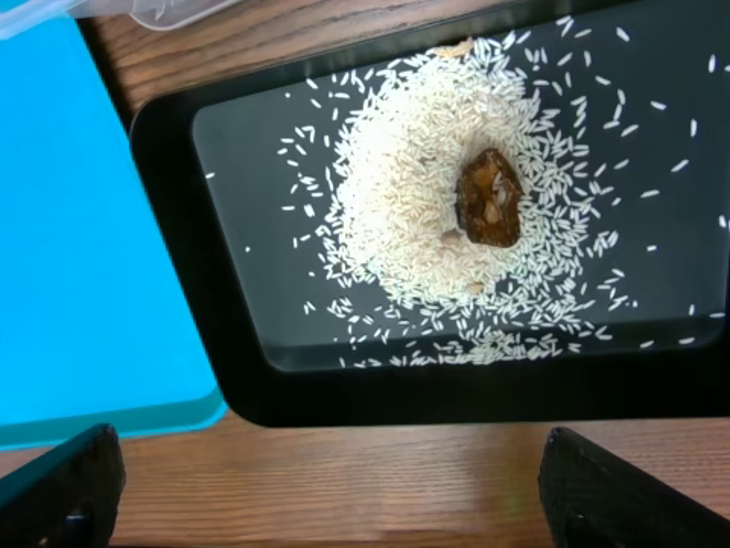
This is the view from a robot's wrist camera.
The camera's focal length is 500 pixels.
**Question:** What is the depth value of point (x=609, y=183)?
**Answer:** 0.232 meters.

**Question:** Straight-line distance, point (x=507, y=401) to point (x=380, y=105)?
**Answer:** Best guess: 0.165 meters.

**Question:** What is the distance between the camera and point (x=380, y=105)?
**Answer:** 0.233 meters from the camera.

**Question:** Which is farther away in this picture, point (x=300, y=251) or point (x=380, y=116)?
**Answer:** Point (x=300, y=251), by depth.

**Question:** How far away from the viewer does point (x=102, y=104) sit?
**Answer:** I'd say 0.255 meters.

